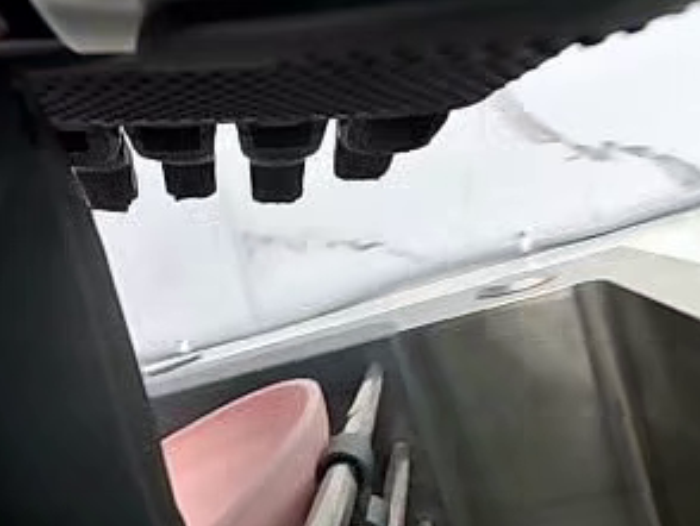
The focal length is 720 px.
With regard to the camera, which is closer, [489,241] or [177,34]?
[177,34]

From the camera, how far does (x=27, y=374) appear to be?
0.054 metres

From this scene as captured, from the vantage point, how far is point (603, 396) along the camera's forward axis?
0.252 m

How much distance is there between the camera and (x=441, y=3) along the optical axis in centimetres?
5.8

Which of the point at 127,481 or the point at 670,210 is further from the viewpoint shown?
the point at 670,210

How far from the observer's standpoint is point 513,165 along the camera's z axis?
0.423 m

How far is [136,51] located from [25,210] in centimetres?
1.7

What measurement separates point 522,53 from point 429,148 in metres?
0.362

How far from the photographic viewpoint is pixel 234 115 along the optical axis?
0.081 m

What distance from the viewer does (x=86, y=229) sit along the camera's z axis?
0.065 metres

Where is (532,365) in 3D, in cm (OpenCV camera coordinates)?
(6.1, 3.6, 26.3)

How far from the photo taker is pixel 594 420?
0.256 metres

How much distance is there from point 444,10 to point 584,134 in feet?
1.245

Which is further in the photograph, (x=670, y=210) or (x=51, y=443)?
(x=670, y=210)

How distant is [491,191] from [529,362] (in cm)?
17.9

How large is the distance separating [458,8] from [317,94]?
0.020 m

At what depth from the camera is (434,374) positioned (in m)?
0.270

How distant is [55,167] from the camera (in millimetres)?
61

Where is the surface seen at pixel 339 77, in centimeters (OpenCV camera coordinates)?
(-0.2, -1.8, 7.2)

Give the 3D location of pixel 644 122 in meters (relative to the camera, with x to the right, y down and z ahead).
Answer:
(0.150, -0.072, 0.414)

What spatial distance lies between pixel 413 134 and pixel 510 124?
32.3 centimetres
